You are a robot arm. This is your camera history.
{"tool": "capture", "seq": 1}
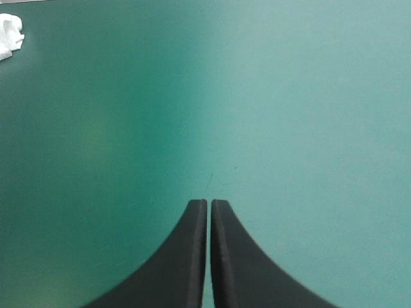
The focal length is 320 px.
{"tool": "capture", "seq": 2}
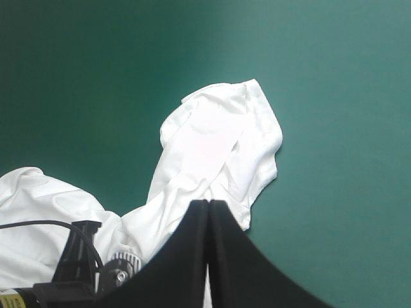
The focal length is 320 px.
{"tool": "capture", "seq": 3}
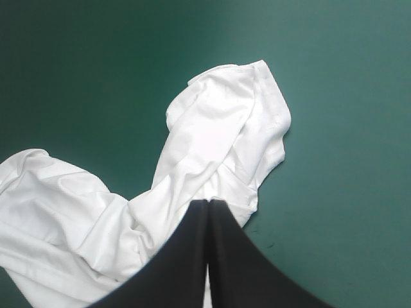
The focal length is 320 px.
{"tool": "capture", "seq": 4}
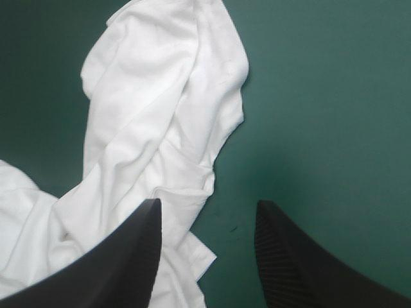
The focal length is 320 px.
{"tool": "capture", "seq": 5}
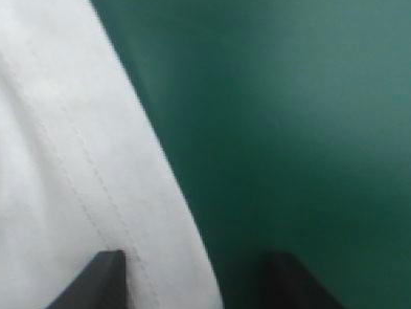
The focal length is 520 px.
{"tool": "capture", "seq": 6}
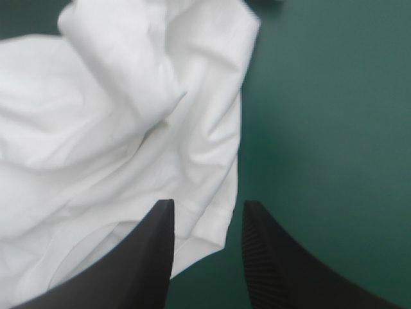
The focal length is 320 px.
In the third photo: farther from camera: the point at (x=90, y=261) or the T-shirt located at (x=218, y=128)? Of the two, the point at (x=90, y=261) and the T-shirt located at (x=218, y=128), the farther is the T-shirt located at (x=218, y=128).
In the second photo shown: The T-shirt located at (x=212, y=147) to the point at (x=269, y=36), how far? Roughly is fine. From the T-shirt located at (x=212, y=147) to the point at (x=269, y=36) it is 21 cm.
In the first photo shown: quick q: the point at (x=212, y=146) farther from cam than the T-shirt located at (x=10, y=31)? no
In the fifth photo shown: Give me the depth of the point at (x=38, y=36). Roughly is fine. Looking through the camera, the point at (x=38, y=36) is about 10 cm away.
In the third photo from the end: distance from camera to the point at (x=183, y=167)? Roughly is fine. The z-distance from the camera to the point at (x=183, y=167) is 30 cm.
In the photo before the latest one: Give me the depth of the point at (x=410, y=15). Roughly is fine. As far as I can tell, the point at (x=410, y=15) is 10 cm from the camera.
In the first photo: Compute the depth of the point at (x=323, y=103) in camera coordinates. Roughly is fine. The distance between the lens and the point at (x=323, y=103) is 47 cm.
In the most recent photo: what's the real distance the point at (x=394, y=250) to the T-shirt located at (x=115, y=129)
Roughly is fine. The distance separating the point at (x=394, y=250) and the T-shirt located at (x=115, y=129) is roughly 21 cm.
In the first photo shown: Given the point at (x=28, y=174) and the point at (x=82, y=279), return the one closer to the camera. The point at (x=28, y=174) and the point at (x=82, y=279) differ in depth, and the closer of them is the point at (x=82, y=279).
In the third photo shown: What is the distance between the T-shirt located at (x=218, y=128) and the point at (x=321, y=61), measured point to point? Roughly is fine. The Euclidean distance from the T-shirt located at (x=218, y=128) to the point at (x=321, y=61) measures 17 cm.
